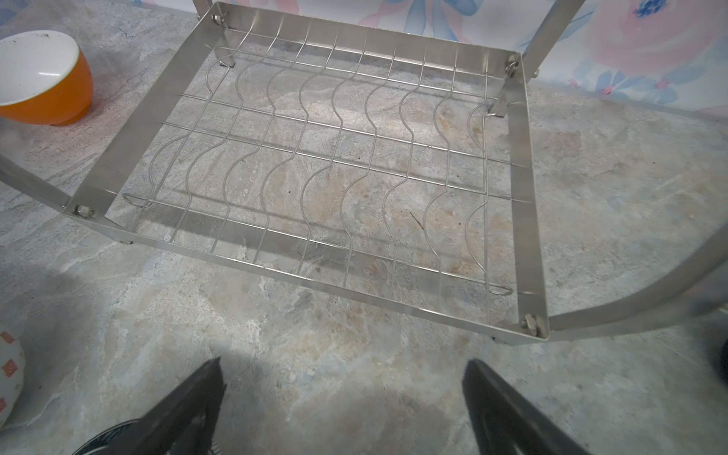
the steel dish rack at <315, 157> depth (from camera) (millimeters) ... 303
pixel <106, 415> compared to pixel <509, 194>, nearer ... pixel <106, 415>
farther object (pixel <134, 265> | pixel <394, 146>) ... pixel <394, 146>
